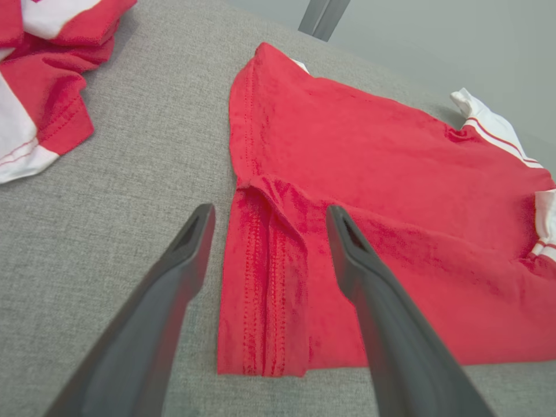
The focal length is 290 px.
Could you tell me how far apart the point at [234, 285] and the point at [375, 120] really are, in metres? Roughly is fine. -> 0.20
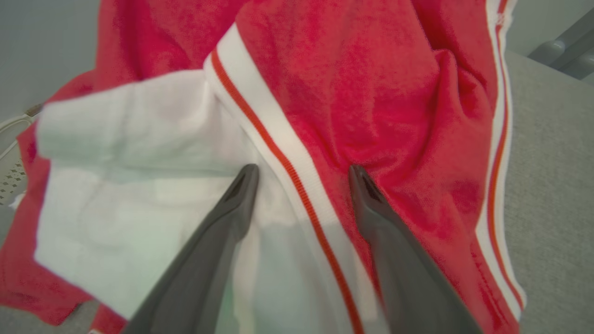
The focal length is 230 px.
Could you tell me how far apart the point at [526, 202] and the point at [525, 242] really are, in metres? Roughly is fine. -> 0.02
